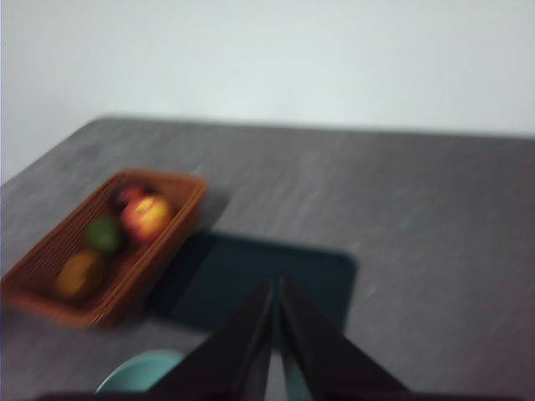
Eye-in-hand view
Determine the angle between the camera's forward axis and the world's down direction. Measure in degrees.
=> 50
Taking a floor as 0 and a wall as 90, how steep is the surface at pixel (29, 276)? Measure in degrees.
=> 71
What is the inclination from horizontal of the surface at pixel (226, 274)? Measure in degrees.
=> 1
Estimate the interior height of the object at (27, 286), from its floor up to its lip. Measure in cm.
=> 5.8
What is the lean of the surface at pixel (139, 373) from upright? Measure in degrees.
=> 8
